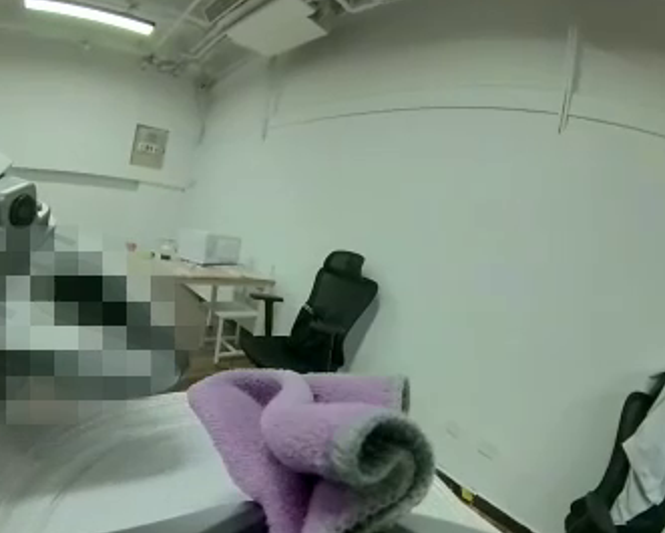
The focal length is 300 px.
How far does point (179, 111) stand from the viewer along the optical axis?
13.404ft

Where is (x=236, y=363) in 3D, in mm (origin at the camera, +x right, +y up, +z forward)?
(-816, -784, 2386)

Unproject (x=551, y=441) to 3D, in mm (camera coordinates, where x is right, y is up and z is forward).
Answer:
(1117, -787, 1160)

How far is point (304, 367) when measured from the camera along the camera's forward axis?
1767 millimetres

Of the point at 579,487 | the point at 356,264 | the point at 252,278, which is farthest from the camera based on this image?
the point at 252,278

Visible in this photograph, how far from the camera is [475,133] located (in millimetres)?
1707

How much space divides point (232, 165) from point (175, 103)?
160.6 cm

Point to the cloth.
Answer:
(312, 451)

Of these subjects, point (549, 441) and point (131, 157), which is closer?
point (549, 441)

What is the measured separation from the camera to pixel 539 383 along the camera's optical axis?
1.277m

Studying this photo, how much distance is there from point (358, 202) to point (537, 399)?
65.42 inches

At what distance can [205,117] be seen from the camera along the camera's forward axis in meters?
4.280

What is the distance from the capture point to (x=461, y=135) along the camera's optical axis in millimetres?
1765

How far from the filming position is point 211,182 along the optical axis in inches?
152.28

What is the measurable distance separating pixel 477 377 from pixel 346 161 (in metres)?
1.736

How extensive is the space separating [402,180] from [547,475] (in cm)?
189.4

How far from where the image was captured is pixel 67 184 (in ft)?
10.766

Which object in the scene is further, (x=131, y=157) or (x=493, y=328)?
(x=131, y=157)
